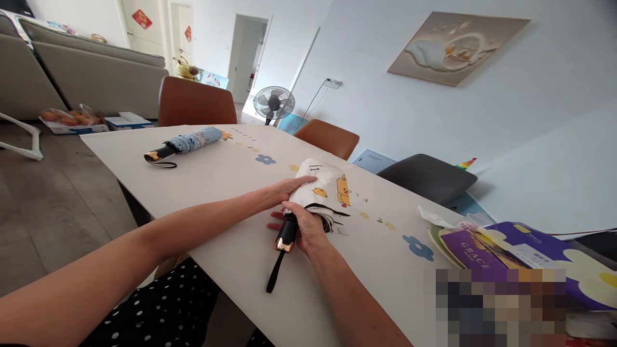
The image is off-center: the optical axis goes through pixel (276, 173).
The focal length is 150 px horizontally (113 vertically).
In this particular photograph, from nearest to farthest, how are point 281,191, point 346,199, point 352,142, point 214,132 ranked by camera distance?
point 281,191 < point 346,199 < point 214,132 < point 352,142

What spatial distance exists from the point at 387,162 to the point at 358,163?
0.272 metres

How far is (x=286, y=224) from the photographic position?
0.273 metres

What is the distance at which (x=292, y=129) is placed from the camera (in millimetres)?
1927

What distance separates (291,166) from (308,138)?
489 mm

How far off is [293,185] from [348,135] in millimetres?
813

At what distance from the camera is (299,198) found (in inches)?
11.79

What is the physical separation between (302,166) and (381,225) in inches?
12.43

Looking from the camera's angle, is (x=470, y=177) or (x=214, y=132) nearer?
(x=214, y=132)

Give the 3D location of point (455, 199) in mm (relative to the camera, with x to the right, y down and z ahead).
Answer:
(1341, 256, 1122)

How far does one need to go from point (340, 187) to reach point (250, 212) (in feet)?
0.720

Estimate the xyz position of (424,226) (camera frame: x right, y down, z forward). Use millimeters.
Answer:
(468, 224, 475)

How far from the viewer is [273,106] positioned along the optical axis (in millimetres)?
1574

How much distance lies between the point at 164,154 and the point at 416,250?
0.722 m

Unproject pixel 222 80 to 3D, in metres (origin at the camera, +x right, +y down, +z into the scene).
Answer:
(-1.357, -3.032, 3.656)

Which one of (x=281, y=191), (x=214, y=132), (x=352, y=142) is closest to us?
(x=281, y=191)

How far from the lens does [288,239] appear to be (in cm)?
24.7

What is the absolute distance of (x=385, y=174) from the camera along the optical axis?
1.261 m

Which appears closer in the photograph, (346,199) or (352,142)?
(346,199)

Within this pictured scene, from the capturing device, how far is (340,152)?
2.983 ft

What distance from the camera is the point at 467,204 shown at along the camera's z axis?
1.127 metres

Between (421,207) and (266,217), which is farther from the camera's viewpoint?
(421,207)

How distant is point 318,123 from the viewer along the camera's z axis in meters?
0.974
